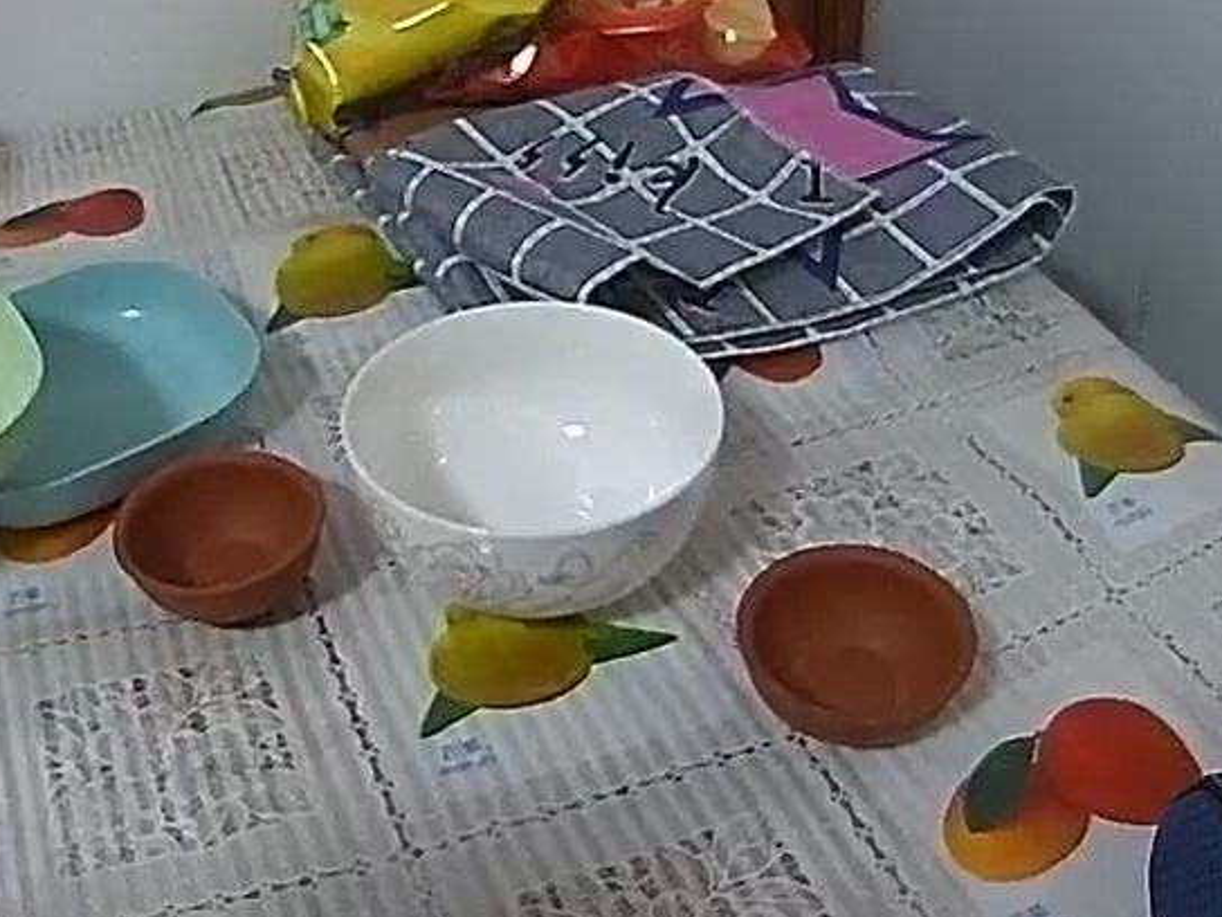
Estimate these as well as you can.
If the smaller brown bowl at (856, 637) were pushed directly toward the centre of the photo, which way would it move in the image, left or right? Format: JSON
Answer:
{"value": "left"}
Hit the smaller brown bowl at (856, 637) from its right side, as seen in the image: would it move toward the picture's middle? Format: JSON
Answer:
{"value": "yes"}
